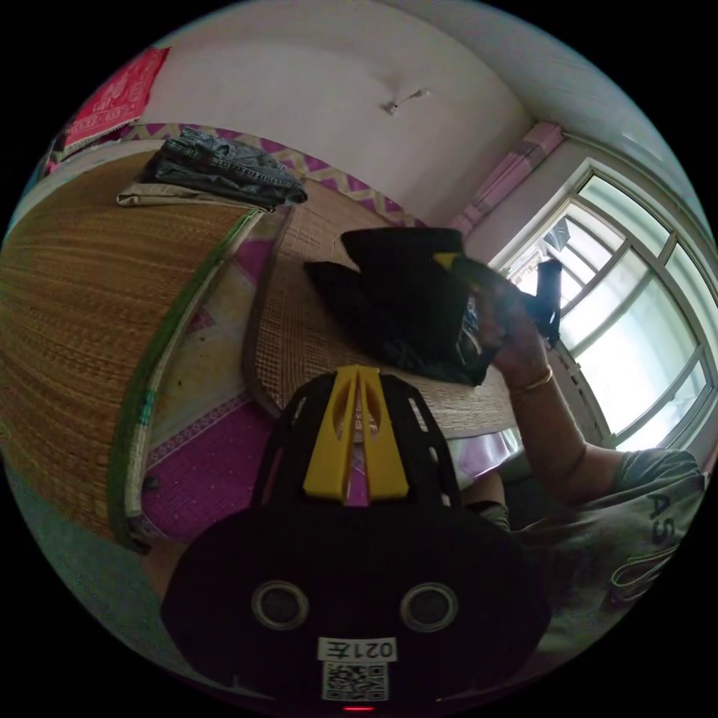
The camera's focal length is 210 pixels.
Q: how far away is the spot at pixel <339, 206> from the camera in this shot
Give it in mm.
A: 1239
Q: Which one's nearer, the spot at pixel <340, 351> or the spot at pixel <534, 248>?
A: spot at pixel <340, 351>
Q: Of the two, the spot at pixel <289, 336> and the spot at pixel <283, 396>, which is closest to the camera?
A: spot at pixel <283, 396>
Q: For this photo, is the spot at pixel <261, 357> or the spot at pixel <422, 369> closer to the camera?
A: spot at pixel <261, 357>
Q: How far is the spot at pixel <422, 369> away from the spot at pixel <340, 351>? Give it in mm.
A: 205
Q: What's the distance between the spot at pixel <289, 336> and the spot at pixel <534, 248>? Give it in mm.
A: 2818
